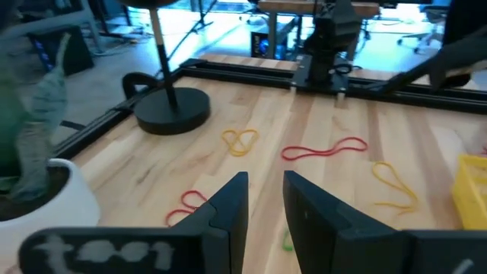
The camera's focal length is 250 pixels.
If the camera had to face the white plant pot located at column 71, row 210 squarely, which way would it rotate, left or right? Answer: left
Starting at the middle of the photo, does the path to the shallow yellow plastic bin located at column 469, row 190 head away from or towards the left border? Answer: away from
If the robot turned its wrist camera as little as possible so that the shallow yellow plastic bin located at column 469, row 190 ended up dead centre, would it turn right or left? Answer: right
